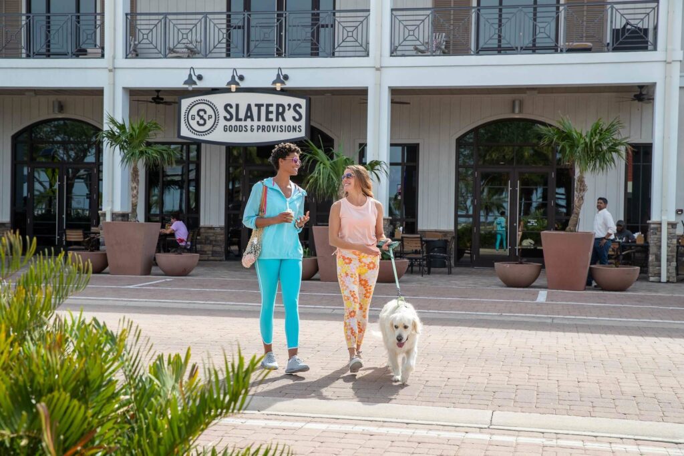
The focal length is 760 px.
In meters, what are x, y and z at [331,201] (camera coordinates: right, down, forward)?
(-0.25, -0.65, 18.62)

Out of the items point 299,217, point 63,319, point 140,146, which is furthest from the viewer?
point 140,146

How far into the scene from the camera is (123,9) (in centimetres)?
1633

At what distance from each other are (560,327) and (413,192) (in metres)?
9.66

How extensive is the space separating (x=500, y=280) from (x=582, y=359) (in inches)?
303

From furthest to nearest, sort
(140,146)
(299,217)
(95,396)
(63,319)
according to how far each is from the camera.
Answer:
1. (140,146)
2. (299,217)
3. (63,319)
4. (95,396)

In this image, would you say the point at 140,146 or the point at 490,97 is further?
the point at 490,97

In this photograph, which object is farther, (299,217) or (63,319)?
(299,217)

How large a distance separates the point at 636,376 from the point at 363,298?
7.81ft

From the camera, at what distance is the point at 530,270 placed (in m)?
13.5

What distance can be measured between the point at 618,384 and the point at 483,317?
13.1 feet

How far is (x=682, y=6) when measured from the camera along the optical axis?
52.7ft

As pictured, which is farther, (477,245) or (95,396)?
(477,245)

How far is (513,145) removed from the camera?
1811cm

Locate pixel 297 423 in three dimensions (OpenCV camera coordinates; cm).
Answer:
(-28, 124, 481)

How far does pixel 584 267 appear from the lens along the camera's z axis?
13039mm

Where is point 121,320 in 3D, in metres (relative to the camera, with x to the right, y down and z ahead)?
(-0.75, 0.31, 2.60)

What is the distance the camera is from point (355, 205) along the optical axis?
6129 millimetres

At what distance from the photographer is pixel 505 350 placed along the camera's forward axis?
752cm

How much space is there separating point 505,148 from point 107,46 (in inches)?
368

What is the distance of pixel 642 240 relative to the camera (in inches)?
650

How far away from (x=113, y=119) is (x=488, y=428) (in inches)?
477

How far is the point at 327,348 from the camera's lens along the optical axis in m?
7.40
